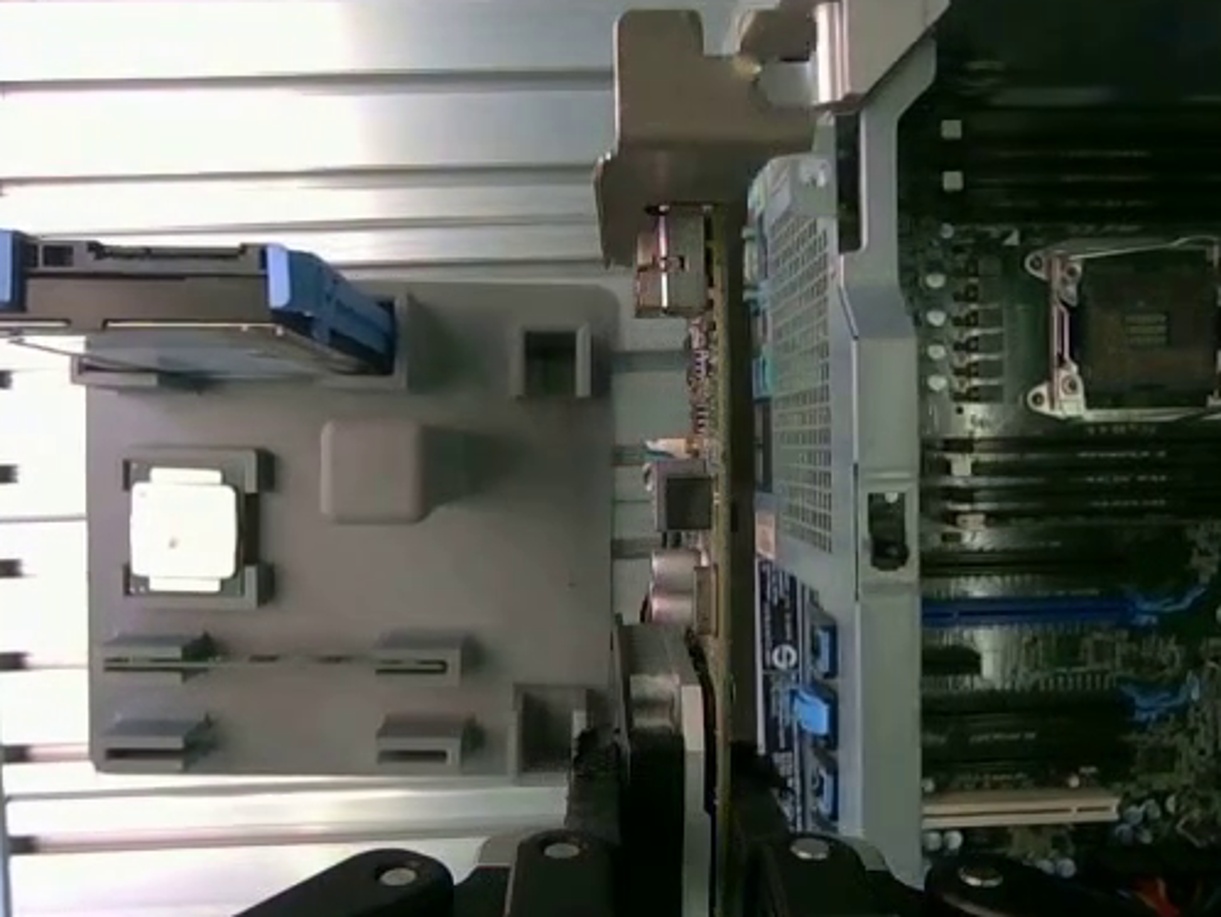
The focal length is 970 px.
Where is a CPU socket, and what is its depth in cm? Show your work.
Location: (1146, 312)
Endpoints: (1140, 241), (1140, 418)
Apparent size = 418 - 241 = 177 px
Real size: about 7.3 cm
Distance from the camera = focal length * real size / apparent size = 970 * 7.3 / 177 = 40.0 cm
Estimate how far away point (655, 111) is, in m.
0.121
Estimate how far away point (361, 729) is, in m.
0.406
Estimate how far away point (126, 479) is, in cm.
38.7
